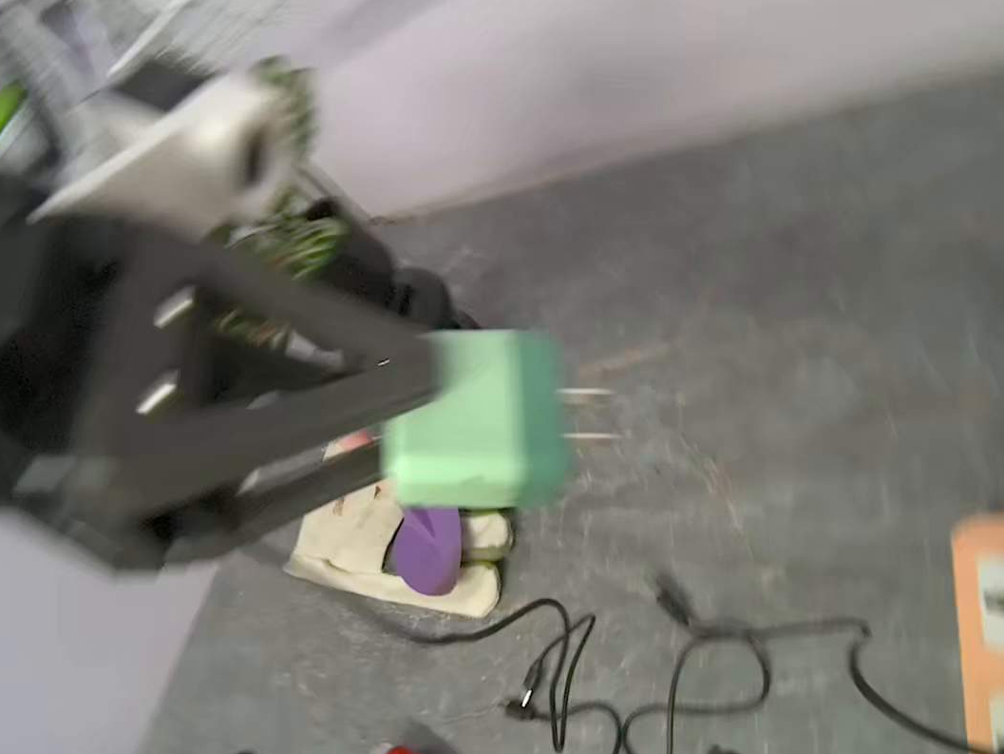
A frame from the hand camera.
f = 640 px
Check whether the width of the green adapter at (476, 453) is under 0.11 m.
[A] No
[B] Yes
[B]
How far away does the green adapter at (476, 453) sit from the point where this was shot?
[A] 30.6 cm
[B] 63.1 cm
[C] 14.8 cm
[C]
